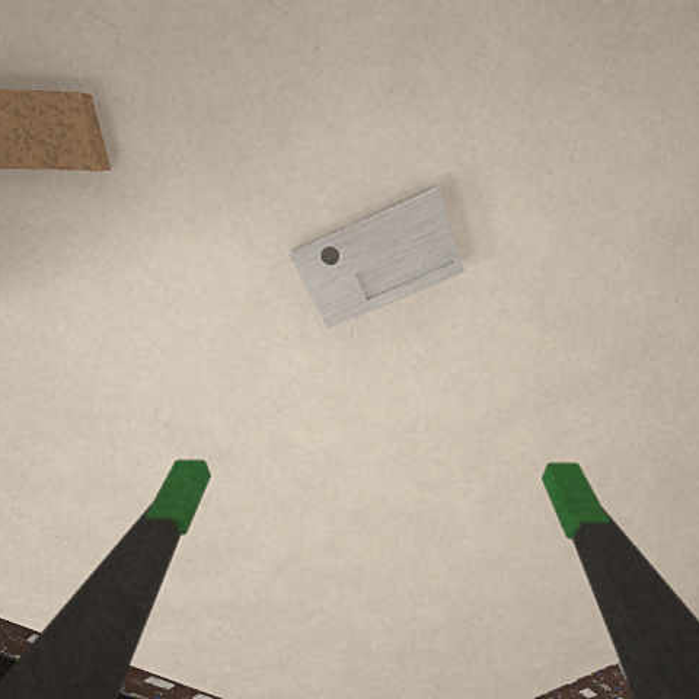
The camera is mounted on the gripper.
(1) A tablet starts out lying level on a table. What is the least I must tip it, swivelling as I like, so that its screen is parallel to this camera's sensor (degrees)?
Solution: 28
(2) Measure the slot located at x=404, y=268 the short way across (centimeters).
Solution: 2.3
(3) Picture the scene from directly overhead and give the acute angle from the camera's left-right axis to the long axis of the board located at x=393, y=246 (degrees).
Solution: 24
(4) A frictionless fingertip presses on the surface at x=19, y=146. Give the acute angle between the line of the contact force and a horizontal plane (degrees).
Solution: 90
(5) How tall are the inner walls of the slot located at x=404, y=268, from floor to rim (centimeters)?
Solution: 0.4
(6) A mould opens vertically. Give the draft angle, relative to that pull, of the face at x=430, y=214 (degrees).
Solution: 90
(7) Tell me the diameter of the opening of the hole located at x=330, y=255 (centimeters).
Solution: 1.4
